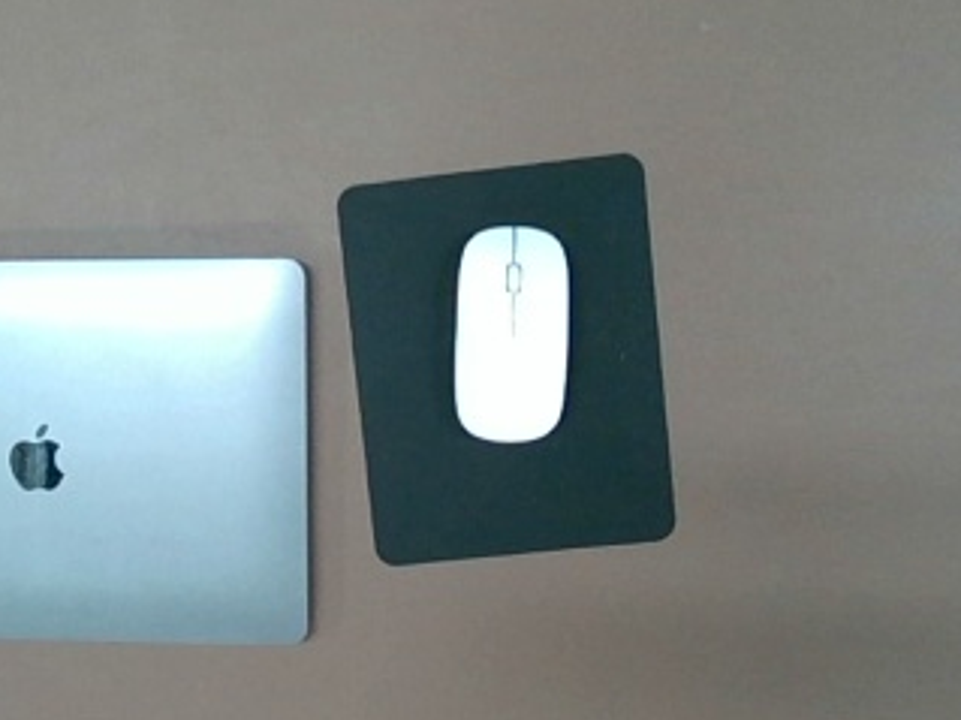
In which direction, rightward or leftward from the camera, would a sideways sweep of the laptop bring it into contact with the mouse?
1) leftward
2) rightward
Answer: 2
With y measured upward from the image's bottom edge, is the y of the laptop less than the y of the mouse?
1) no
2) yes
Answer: 2
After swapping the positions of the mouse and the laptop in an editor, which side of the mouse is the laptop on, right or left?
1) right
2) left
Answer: 1
